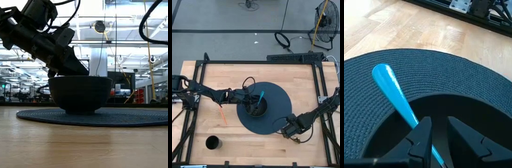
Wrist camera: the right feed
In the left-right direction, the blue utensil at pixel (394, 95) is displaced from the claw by 3.2 centimetres to the left.
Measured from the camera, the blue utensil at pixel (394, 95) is 12.8 centimetres away.
